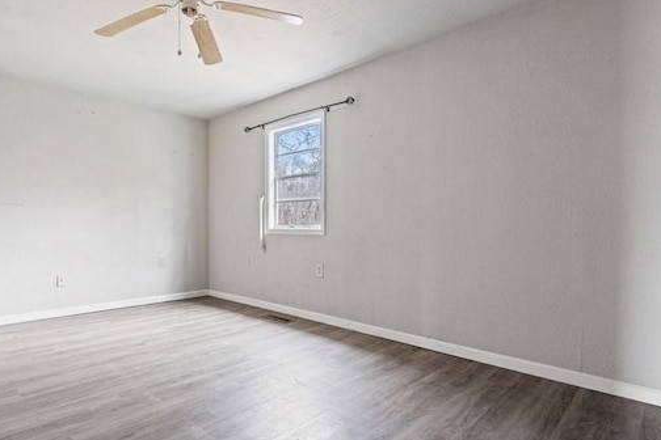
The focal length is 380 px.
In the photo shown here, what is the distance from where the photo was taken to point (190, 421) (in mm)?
1852

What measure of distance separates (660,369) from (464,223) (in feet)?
4.37

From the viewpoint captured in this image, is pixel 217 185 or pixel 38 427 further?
pixel 217 185

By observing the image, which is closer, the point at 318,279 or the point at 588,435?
the point at 588,435

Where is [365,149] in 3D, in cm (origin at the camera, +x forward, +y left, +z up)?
(357, -31, 64)

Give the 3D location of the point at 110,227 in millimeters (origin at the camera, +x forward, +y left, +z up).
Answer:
(4342, 2619, -87)

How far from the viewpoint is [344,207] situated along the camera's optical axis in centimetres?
374

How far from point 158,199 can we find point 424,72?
3518 mm

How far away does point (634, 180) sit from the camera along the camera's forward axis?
233 cm

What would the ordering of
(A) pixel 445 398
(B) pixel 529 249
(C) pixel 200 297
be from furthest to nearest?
(C) pixel 200 297, (B) pixel 529 249, (A) pixel 445 398

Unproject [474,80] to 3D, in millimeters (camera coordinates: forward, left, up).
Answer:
(2929, -1041, 1024)

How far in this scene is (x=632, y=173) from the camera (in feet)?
7.65

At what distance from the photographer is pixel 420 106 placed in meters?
3.22

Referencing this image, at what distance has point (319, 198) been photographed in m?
4.02

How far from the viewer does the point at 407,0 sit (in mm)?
2603

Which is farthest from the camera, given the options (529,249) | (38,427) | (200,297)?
(200,297)

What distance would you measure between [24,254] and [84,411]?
268 cm

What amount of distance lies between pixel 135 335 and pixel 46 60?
2616 millimetres

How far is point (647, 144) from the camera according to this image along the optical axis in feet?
7.53

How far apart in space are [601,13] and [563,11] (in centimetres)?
21

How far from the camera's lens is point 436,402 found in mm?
2156

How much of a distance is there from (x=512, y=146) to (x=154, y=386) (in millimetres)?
2809

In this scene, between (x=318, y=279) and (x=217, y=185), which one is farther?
(x=217, y=185)
